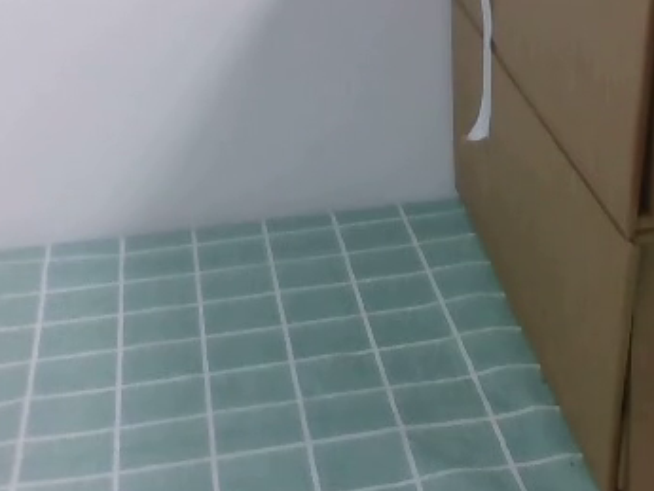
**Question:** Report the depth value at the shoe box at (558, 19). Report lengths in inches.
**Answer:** 20.2 inches

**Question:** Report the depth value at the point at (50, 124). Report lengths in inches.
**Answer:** 30.5 inches

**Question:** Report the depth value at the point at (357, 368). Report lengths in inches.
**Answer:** 25.4 inches

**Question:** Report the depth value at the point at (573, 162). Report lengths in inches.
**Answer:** 20.2 inches

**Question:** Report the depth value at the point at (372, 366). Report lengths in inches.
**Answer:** 25.4 inches

